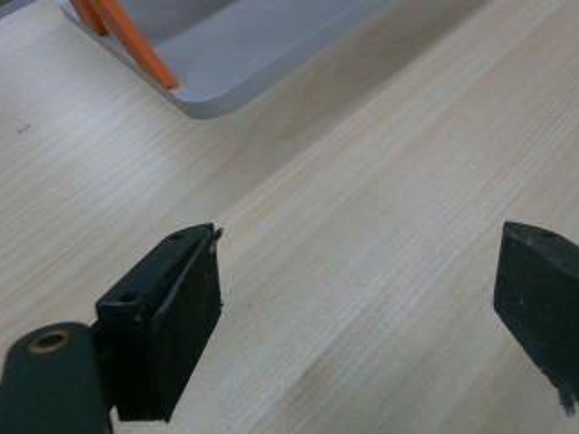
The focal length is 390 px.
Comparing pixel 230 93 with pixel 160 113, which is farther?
pixel 160 113

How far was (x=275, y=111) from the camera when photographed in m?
0.216

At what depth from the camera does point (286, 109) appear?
0.214 m

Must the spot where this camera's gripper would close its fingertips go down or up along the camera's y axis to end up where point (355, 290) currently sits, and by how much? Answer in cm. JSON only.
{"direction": "down", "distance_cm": 2.0}

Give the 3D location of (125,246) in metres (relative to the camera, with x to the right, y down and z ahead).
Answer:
(-0.074, 0.014, 0.187)

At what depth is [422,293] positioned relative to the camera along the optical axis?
137 mm

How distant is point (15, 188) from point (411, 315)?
223 mm

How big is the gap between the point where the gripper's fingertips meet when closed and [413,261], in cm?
4.4

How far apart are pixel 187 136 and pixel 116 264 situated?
7.9cm

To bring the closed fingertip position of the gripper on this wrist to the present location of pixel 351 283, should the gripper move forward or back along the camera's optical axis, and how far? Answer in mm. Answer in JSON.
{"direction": "forward", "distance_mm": 35}

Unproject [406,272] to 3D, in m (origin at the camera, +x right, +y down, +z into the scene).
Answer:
(0.044, 0.021, 0.144)

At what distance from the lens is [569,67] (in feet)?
0.590

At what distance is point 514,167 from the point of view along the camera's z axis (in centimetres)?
15.6

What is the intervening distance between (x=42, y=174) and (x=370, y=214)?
18.8cm

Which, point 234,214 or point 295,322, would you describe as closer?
point 295,322

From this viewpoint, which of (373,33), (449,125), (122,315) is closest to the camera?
(122,315)

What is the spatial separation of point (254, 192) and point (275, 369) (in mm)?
82

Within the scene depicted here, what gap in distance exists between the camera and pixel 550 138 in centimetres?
16.0

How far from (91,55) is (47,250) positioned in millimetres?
175

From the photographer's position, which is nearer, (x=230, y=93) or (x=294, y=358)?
(x=294, y=358)

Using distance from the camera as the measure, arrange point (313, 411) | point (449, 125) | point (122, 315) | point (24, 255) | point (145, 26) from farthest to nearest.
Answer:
point (145, 26) → point (24, 255) → point (449, 125) → point (313, 411) → point (122, 315)

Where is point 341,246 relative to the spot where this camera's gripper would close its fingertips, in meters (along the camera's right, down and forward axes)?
(0.000, 0.004, 0.045)

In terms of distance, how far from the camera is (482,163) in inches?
6.38

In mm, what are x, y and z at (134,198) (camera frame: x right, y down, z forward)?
(-77, -9, 204)

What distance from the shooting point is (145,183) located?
208mm

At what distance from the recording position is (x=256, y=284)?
0.158 meters

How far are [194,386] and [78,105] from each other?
209 mm
